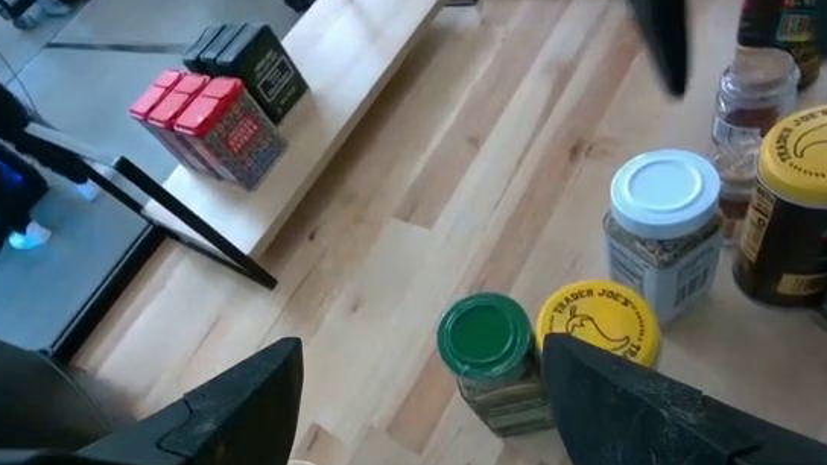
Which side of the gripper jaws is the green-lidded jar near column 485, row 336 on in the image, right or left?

Right

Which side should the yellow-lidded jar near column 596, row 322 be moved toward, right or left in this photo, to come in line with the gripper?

Left

